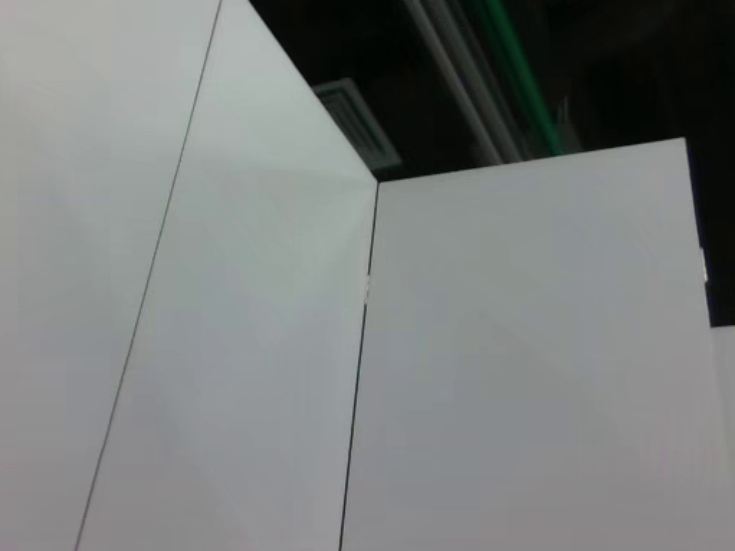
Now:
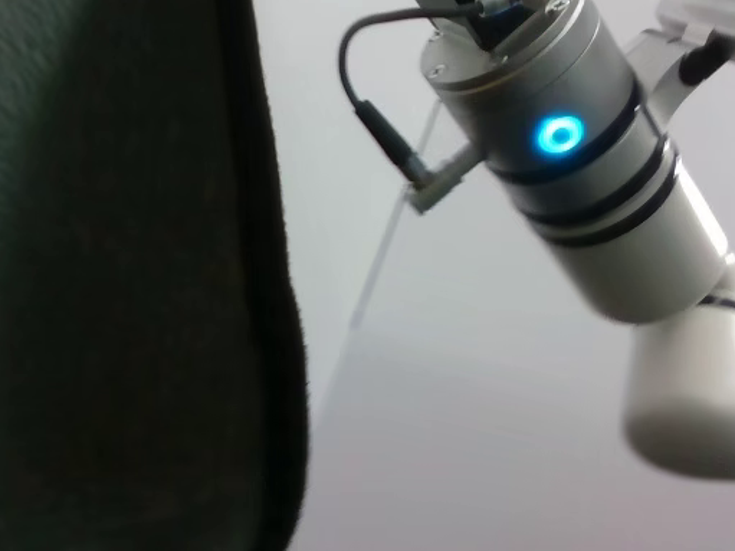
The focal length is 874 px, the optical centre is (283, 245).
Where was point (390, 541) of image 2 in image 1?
out of view
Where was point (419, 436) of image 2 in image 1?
out of view
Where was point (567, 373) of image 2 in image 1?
out of view
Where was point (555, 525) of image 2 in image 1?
out of view
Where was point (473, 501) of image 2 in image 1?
out of view
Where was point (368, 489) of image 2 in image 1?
out of view
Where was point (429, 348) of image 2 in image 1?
out of view
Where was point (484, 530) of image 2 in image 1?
out of view
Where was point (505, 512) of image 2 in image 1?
out of view
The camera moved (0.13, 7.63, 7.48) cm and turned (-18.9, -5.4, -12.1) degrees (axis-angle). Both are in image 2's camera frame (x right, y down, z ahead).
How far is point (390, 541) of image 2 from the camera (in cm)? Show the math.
Same point in image 1: out of view, so can't triangulate
Depth ~ 84.8 cm
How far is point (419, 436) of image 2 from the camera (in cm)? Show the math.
Same point in image 1: out of view, so can't triangulate
Depth ~ 87.5 cm
